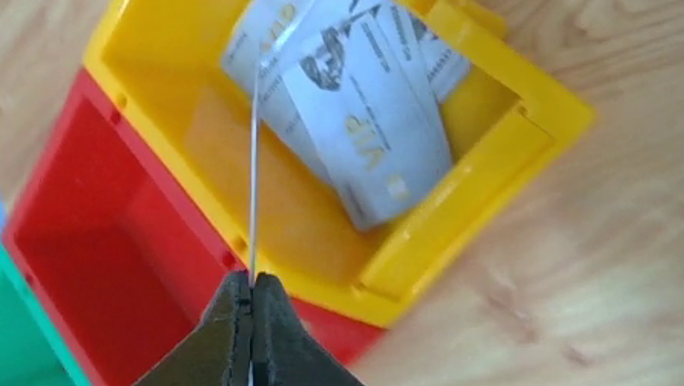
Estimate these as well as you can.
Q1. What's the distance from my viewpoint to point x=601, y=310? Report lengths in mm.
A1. 271

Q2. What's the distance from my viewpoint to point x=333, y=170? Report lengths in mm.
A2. 313

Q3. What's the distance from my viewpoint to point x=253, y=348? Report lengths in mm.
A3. 98

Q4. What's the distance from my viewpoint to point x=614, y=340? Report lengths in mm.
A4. 270

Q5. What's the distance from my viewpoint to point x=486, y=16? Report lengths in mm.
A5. 243

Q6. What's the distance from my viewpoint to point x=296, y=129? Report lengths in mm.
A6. 322

